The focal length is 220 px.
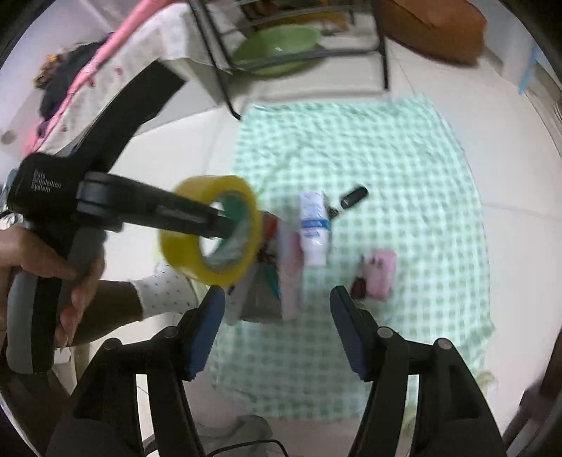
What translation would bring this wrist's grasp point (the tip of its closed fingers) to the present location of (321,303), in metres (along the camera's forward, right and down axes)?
(0.275, 0.084, 0.097)

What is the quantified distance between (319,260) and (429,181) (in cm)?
32.0

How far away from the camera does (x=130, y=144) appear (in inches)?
29.52

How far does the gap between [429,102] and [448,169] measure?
0.759 feet

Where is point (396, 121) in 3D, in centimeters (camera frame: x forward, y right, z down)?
(42.8, 30.0, -29.1)

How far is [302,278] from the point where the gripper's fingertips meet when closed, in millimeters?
285

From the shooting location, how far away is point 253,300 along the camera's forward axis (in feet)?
1.071

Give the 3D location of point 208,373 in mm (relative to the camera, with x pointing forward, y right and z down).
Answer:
(426, -171, 335)

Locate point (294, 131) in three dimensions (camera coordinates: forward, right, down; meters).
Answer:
(0.499, 0.041, -0.267)

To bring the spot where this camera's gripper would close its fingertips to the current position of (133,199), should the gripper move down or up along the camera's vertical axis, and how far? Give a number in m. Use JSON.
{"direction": "up", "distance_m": 0.054}

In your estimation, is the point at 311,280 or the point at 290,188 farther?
the point at 290,188

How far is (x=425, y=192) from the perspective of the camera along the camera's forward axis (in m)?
0.389

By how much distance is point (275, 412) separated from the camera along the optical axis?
0.351m

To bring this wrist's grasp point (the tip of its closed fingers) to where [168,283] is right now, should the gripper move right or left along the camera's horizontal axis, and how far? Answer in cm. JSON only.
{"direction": "left", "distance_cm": 21.2}

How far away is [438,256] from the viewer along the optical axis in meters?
0.358

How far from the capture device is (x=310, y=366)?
0.373 m

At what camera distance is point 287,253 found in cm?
33.3

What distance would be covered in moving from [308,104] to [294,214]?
307 millimetres

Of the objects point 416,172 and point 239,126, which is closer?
point 416,172

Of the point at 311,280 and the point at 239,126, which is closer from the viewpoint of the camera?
the point at 311,280

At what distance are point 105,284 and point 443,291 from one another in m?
0.633

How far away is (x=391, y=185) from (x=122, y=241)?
82.9 cm

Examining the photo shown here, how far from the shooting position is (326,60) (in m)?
0.563

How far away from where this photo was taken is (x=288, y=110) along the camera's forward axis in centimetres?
50.7

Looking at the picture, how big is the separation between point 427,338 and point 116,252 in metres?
0.953
